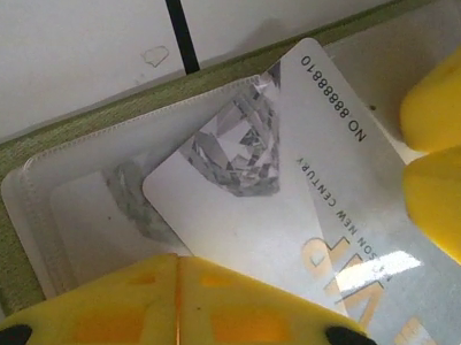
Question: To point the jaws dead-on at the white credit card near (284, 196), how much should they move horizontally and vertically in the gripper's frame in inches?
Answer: Right: 1.0 inches, up: 0.3 inches

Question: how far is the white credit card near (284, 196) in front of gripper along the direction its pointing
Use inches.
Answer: 0.6 inches

